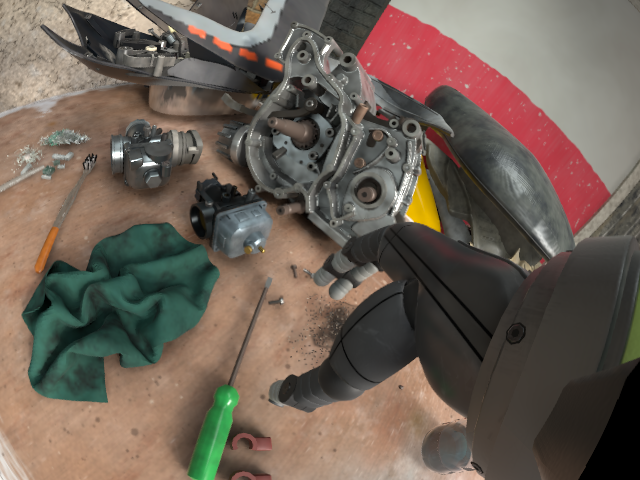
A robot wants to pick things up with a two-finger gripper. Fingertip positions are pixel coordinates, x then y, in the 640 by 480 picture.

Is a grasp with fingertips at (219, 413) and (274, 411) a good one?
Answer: No

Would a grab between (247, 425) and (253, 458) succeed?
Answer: Yes

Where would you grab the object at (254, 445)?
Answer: [[220, 441], [276, 441]]

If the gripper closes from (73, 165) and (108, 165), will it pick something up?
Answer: Yes

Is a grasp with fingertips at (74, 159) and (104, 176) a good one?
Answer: Yes

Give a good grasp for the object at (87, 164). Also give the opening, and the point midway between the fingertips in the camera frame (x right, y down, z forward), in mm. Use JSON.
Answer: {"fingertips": [[79, 164], [101, 167]], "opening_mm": 35, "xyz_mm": [-290, -94, 245]}

